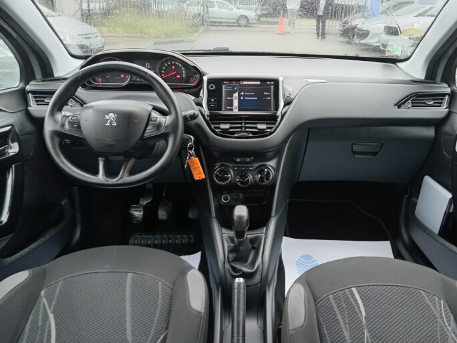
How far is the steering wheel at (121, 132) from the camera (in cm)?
101.0
